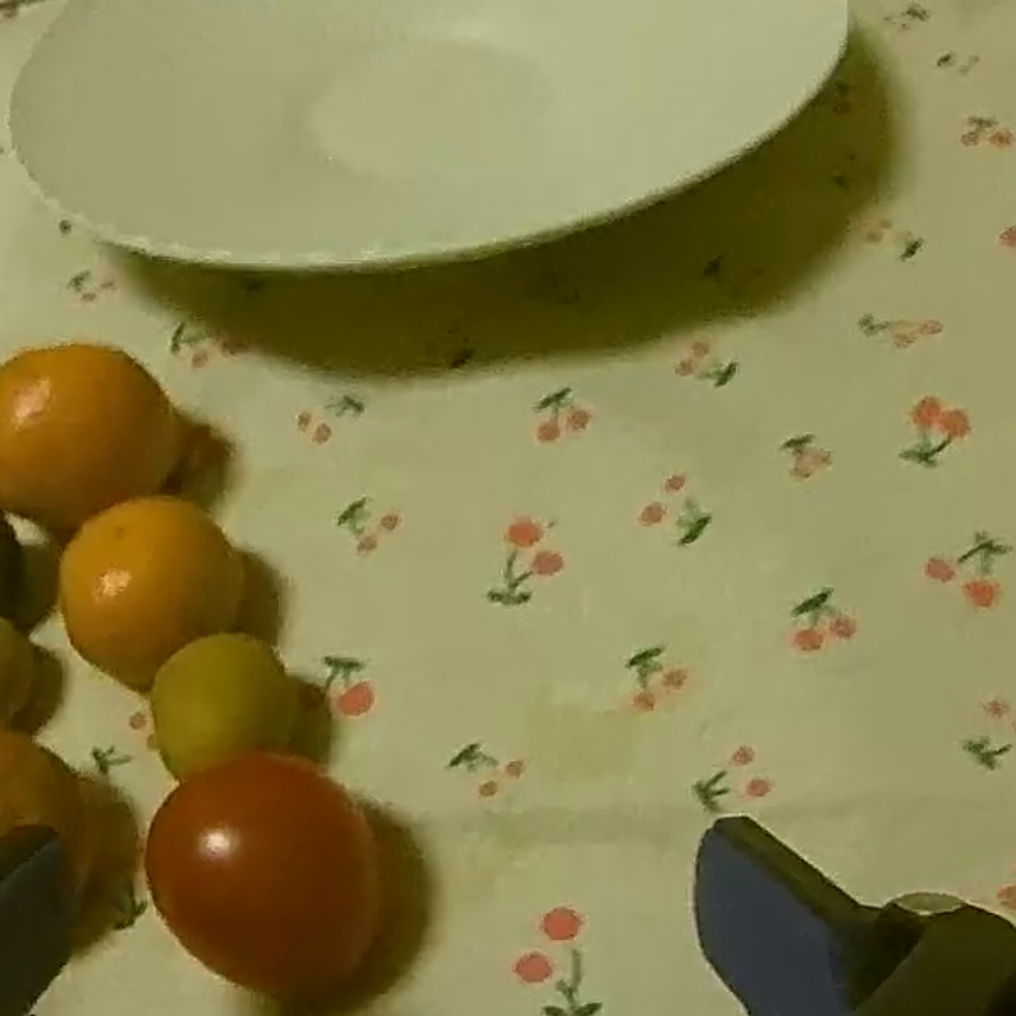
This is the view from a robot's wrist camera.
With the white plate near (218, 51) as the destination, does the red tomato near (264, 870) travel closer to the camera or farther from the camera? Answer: Farther
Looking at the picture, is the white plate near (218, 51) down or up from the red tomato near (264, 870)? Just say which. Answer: Up
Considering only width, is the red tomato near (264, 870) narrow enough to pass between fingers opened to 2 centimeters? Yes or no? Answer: No
